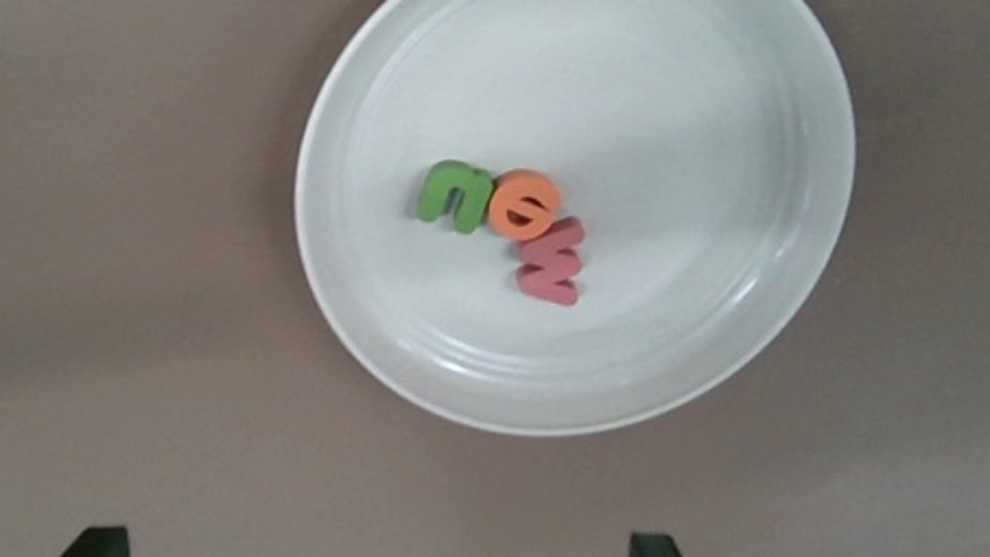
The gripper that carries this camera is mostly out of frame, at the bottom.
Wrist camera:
Give the horizontal offset in the image from the fingertips to the beige plate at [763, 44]. I need it in inches. Just about 4.8 inches to the right.
how far forward must the claw go to be level with the beige plate
I need it in inches. About 5.3 inches.
Up-down offset from the TCP line to the beige plate, per the wrist camera, in inches? The beige plate is 4.4 inches up.
